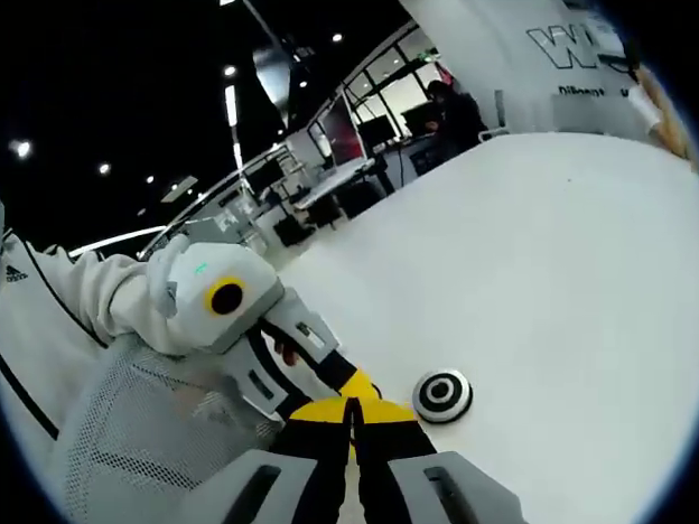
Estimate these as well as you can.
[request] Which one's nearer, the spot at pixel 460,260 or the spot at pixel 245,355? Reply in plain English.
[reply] The spot at pixel 245,355 is the nearer one.
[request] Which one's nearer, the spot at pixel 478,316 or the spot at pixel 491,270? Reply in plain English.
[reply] The spot at pixel 478,316 is the nearer one.
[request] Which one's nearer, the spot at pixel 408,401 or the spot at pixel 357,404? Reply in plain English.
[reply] The spot at pixel 357,404 is the nearer one.
